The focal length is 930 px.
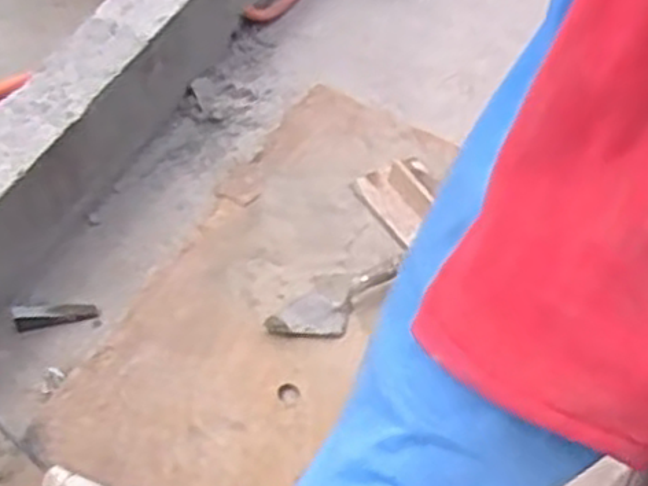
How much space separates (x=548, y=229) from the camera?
0.297 metres

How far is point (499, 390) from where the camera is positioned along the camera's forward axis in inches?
12.94

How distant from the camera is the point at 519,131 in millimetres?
294

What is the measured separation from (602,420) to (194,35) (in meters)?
1.348

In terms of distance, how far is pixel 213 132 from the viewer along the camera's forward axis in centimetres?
160.2

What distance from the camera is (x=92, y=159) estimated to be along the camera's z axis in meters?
1.416

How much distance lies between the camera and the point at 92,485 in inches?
43.72

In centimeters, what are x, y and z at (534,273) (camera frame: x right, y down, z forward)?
(6.7, 1.1, 30.5)

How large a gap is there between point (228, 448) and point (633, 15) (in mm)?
1058

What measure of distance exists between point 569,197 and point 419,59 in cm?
157.6

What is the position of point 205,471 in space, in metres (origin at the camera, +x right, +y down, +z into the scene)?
(-0.159, 0.306, 1.205)

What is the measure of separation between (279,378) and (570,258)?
103.9 centimetres

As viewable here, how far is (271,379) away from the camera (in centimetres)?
130.4

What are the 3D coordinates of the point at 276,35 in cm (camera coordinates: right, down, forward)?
(-9.3, -38.6, 179.8)

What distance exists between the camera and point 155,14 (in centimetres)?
146.7

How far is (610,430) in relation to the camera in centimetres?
31.1

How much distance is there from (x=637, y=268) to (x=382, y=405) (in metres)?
0.127
